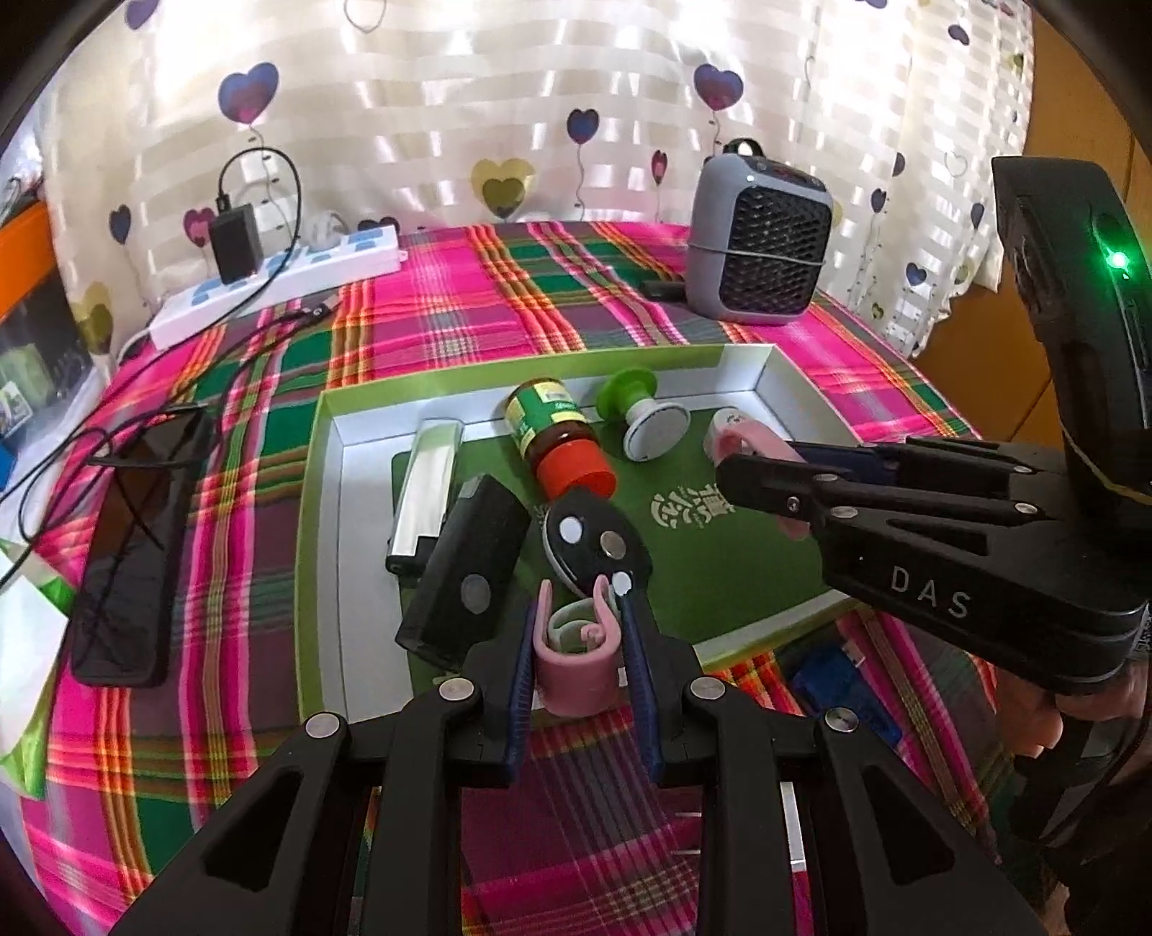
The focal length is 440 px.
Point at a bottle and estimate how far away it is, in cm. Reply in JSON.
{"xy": [554, 437], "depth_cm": 16.8}
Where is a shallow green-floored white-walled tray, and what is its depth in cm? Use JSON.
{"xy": [734, 586], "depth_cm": 16.7}
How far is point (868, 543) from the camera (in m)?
0.080
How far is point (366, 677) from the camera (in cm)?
12.9
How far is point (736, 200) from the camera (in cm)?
23.0
